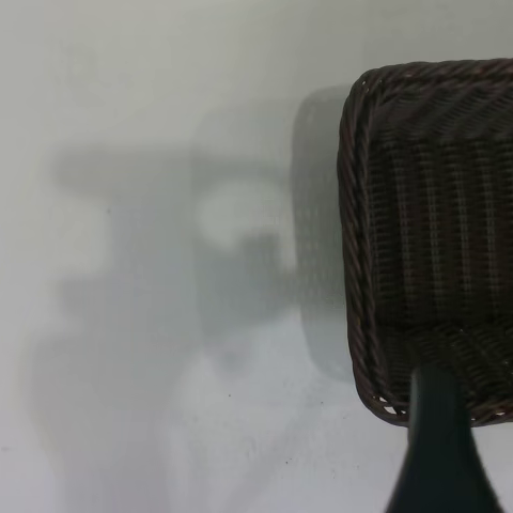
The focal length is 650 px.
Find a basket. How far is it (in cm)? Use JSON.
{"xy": [499, 181], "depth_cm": 46.0}
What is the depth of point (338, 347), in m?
0.463
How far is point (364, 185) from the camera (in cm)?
34.2
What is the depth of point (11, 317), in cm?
41.6
